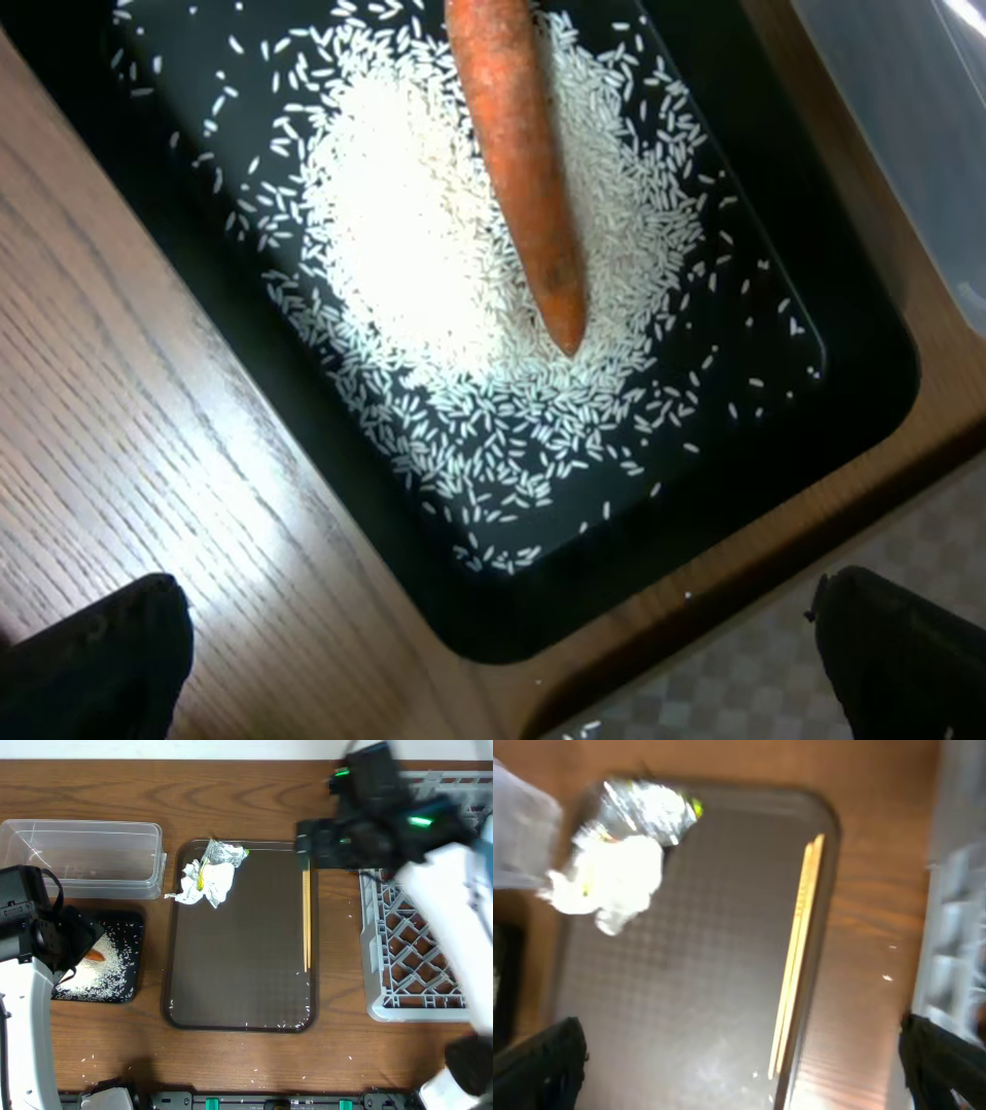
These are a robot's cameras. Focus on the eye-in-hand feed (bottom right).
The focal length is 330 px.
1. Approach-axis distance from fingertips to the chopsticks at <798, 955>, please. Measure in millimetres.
That'd be 218 millimetres.
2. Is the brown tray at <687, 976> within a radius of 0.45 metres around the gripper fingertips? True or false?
True
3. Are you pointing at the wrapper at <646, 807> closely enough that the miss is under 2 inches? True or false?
False
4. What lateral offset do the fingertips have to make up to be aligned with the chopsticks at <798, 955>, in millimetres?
Around 61 millimetres to the right.
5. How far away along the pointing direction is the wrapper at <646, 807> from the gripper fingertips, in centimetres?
That'd be 29.0 centimetres.
